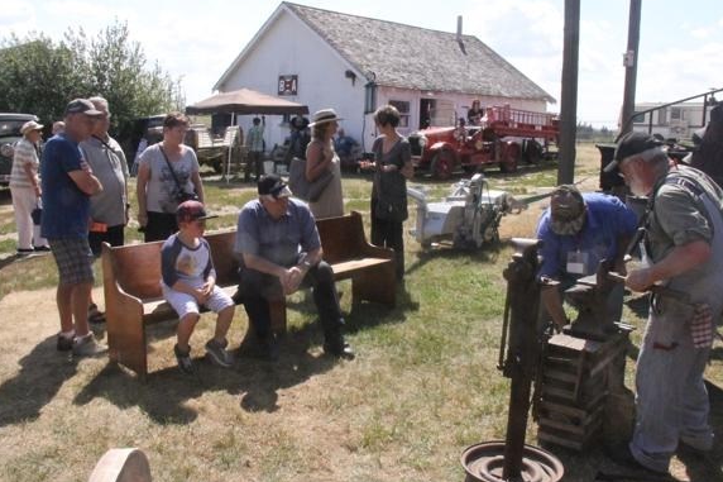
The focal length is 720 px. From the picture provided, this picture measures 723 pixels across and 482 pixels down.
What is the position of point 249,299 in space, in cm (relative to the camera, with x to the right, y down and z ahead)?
(-81, 42, 518)

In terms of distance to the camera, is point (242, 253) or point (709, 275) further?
point (242, 253)

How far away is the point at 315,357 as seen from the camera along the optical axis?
526cm

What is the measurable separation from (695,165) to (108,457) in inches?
219

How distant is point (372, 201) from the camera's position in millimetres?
6993

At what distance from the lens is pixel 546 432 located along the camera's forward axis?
12.7ft

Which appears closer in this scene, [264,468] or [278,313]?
[264,468]

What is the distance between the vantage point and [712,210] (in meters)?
3.39

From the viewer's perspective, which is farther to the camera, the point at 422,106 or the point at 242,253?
the point at 422,106

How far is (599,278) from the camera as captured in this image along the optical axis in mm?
3680

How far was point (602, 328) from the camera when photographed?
3831 mm

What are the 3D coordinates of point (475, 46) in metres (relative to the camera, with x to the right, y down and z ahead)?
(5.05, -8.59, 31.89)

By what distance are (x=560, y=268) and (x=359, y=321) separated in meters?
2.01

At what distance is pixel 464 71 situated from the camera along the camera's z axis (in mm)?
28084

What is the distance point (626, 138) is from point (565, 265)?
1.17 metres

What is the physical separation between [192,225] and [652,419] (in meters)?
3.07

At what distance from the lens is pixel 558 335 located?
3920 mm

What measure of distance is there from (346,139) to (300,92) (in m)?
4.05

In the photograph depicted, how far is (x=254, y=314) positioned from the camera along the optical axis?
5.20m

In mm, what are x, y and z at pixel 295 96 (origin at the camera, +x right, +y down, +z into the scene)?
(-2389, -5187, 25994)

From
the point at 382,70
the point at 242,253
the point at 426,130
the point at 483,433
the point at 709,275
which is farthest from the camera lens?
the point at 382,70

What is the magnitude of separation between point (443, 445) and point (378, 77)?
2035cm

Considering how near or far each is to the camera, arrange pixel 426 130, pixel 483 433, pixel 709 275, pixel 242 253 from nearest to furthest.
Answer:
1. pixel 709 275
2. pixel 483 433
3. pixel 242 253
4. pixel 426 130
